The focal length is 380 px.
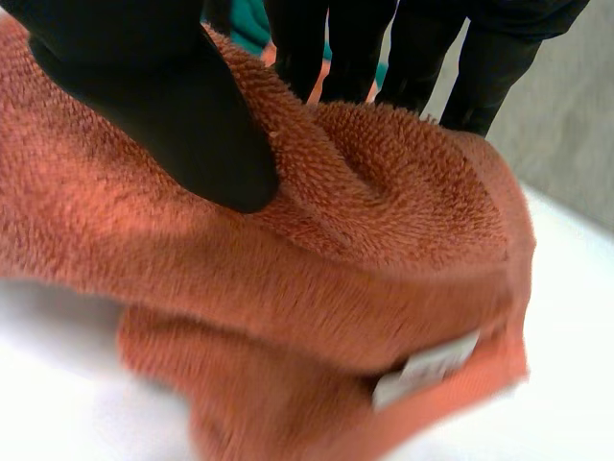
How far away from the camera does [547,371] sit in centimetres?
24.8

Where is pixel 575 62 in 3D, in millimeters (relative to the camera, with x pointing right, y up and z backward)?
(398, 241, -549)

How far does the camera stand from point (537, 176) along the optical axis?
601mm

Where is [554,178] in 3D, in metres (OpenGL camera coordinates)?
(0.391, 0.077, -0.585)

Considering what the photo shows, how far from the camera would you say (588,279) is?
0.419 metres

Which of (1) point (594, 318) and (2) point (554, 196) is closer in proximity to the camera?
(1) point (594, 318)

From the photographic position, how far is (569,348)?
0.922 feet

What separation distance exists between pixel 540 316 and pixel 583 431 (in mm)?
105

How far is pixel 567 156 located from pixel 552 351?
0.422 metres

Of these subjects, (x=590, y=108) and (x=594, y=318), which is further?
(x=590, y=108)

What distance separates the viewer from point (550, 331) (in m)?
0.290

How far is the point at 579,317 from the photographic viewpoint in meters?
0.329

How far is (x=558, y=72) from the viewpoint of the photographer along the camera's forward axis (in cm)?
56.5

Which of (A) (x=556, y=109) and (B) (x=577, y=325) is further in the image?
(A) (x=556, y=109)

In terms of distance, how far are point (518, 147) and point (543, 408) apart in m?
0.510

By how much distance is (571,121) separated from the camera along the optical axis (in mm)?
561

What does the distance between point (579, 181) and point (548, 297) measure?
0.323m
